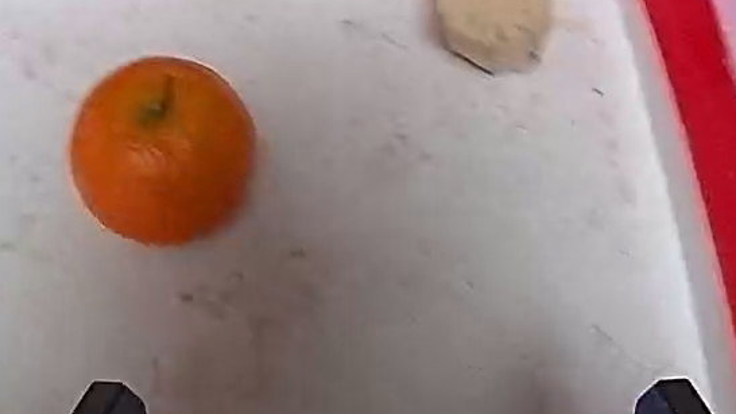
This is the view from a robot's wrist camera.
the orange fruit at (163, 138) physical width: 34 millimeters.
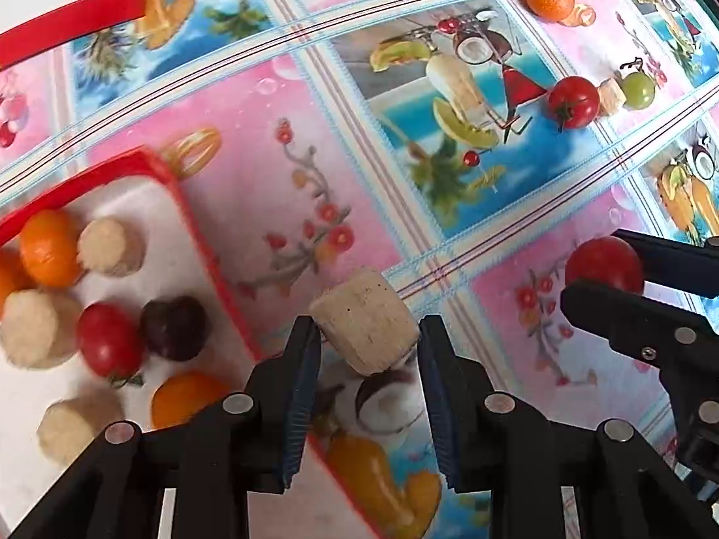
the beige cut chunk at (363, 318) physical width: 23 millimeters.
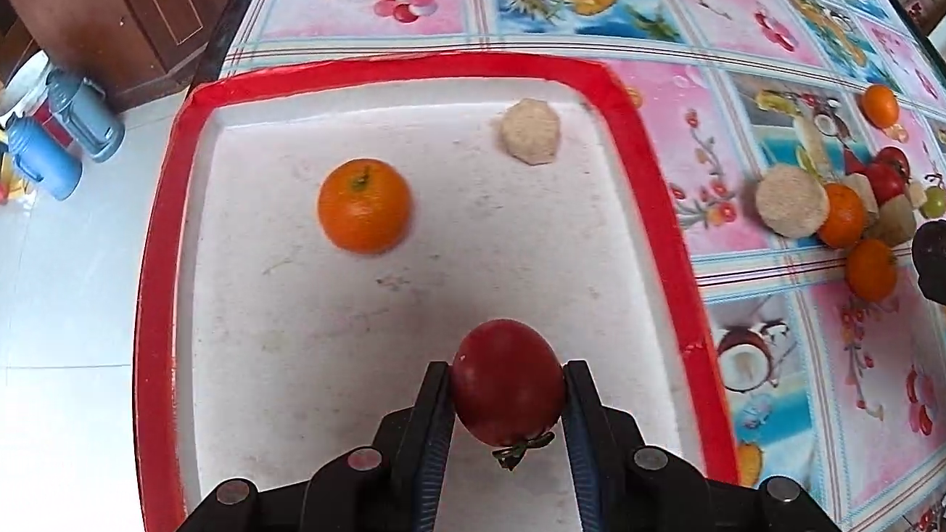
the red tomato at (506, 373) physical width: 28 millimeters.
